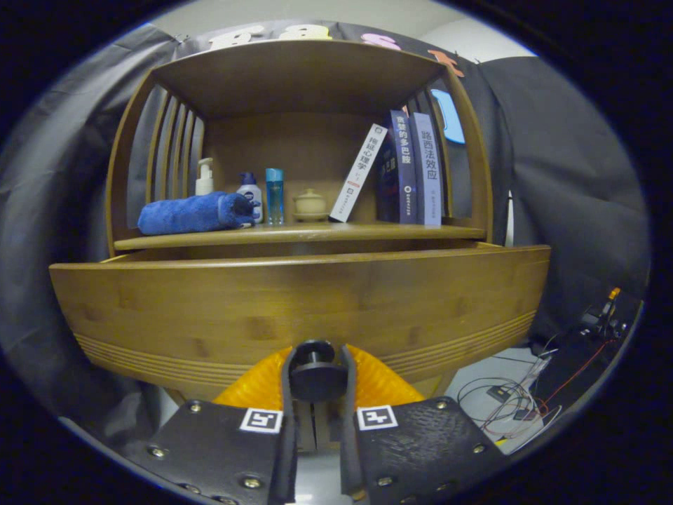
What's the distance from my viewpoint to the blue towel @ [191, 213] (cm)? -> 26.4 centimetres
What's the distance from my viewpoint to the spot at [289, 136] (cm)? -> 54.2 centimetres
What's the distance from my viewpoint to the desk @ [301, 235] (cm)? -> 24.7 centimetres
